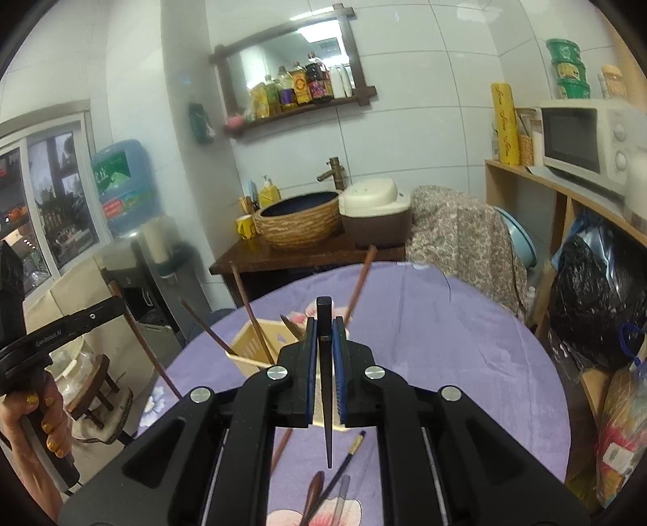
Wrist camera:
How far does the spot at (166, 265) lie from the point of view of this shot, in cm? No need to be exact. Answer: 85 cm
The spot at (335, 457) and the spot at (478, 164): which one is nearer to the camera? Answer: the spot at (335, 457)
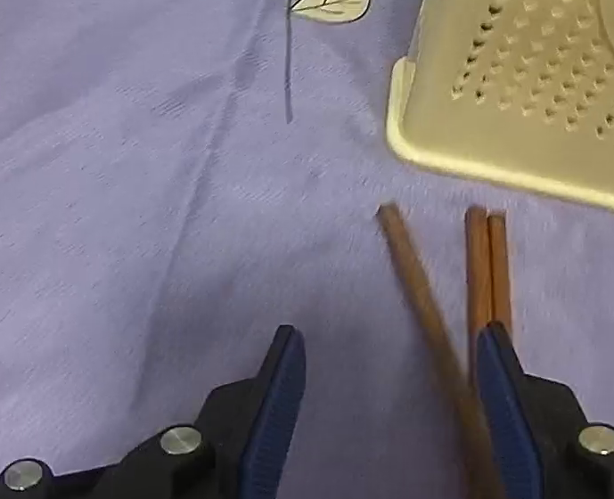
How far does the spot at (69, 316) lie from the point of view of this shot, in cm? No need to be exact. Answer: 16 cm
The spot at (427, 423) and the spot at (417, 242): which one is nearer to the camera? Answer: the spot at (427, 423)
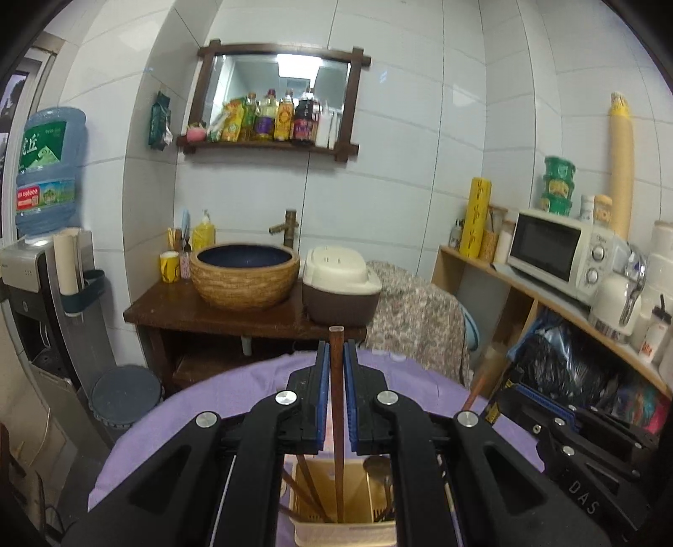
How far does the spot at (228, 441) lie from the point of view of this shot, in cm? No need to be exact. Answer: 6 cm
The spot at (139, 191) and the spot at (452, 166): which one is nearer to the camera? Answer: the spot at (139, 191)
